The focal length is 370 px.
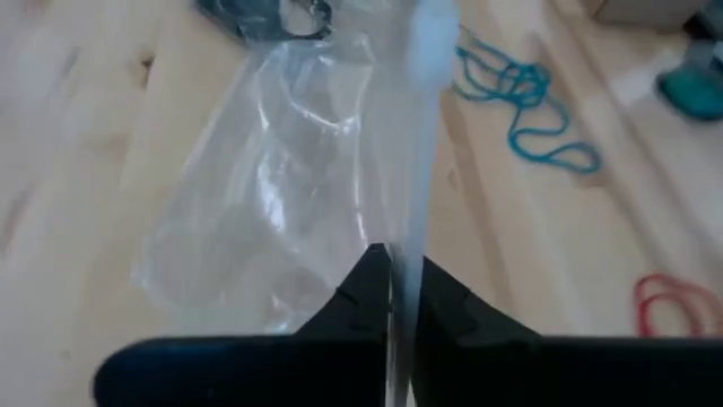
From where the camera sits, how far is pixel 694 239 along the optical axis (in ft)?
0.832

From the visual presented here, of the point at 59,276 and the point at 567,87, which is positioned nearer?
the point at 59,276

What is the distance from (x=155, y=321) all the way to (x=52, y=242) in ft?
0.244

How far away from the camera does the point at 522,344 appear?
0.134ft

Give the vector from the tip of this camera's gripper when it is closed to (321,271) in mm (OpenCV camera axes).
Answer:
(-33, 21, 96)

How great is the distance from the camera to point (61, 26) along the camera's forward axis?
0.279m

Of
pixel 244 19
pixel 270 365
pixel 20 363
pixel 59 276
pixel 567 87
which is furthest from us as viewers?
pixel 567 87

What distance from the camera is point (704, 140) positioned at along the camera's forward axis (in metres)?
0.312

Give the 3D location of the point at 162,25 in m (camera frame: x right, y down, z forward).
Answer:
(-0.162, -0.144, 0.296)

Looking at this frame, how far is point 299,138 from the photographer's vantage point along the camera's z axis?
253mm

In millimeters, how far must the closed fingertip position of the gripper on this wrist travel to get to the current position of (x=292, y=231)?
118

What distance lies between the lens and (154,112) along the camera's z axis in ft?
0.814

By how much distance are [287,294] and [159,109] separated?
16.0 cm

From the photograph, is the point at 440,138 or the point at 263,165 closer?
the point at 263,165

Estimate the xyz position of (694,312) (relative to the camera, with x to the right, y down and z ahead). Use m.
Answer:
(0.205, 0.068, 0.223)

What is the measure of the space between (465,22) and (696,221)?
10.05 inches

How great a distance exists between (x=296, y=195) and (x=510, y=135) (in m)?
0.172

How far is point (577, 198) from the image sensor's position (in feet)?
0.851

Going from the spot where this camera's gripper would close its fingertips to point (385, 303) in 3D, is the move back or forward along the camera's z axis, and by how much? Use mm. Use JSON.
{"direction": "back", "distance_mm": 39}

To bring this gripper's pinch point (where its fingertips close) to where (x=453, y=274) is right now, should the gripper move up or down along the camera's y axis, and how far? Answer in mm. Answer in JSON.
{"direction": "down", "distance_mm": 24}

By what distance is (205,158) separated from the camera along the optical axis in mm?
234

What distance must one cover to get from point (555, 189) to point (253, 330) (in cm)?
22.1

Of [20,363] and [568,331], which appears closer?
[20,363]

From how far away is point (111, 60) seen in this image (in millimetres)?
268

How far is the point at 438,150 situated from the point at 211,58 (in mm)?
189

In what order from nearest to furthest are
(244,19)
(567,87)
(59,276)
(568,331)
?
(59,276) → (568,331) → (244,19) → (567,87)

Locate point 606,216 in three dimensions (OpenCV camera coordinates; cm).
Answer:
(17.2, 1.1, 25.4)
